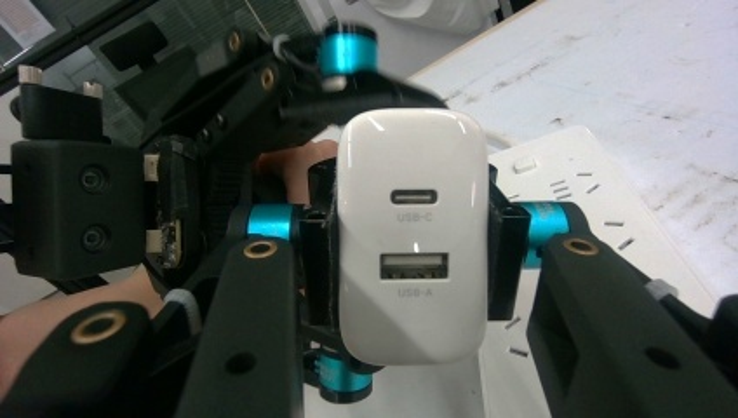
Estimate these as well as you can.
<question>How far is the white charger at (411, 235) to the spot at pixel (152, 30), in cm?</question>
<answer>275.4 cm</answer>
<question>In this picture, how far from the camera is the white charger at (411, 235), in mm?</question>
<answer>89 mm</answer>
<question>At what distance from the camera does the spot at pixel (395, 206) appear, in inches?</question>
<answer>3.5 in</answer>
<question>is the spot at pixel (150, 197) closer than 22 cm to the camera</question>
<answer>yes</answer>
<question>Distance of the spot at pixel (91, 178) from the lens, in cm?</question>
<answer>12.5 cm</answer>
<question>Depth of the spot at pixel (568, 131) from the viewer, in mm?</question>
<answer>241 mm</answer>
